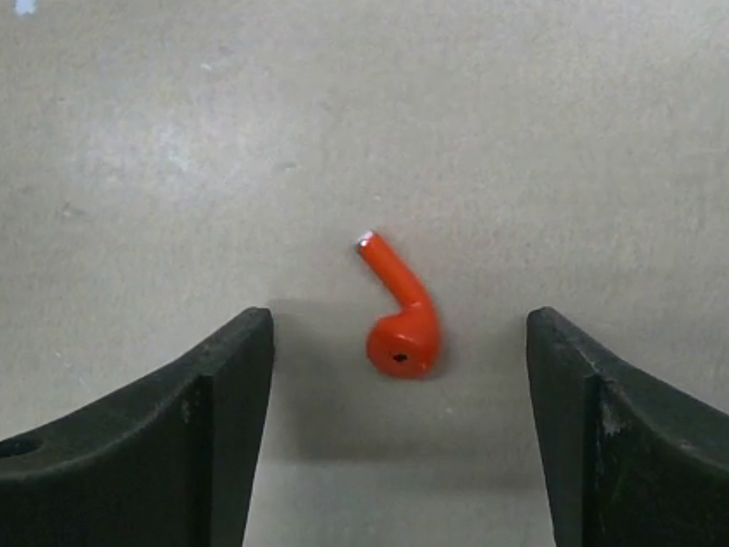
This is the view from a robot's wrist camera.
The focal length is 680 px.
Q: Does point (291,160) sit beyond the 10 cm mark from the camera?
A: yep
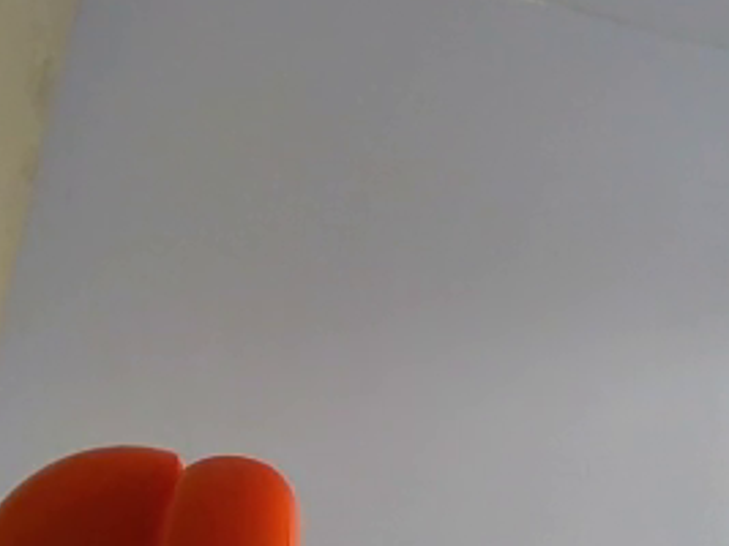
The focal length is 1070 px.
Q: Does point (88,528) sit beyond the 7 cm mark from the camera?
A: yep
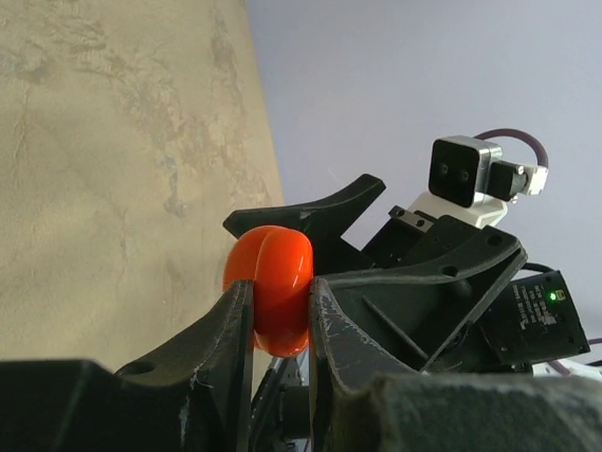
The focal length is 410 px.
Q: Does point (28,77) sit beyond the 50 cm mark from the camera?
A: nope
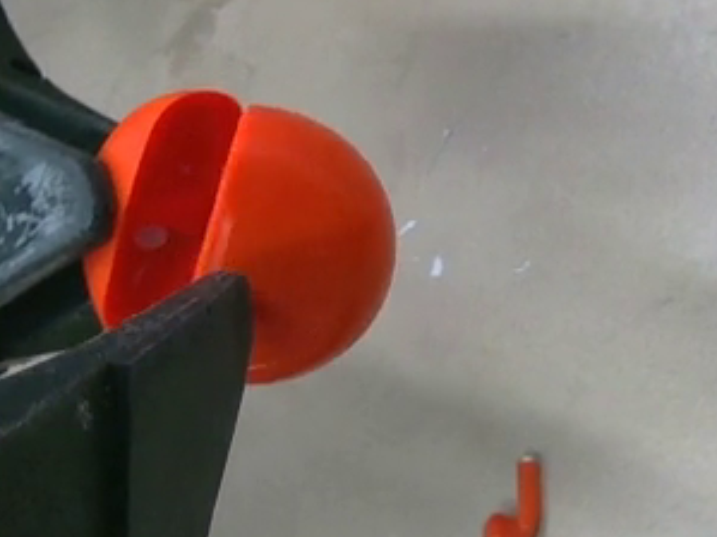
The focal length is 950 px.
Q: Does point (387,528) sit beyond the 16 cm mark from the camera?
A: yep
